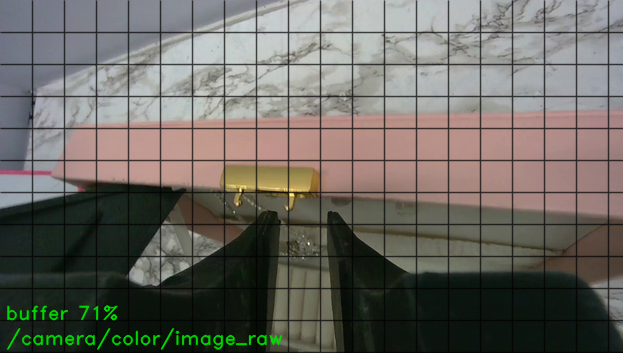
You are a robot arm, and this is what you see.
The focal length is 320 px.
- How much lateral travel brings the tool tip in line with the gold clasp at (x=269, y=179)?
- Estimate: 0.8 centimeters left.
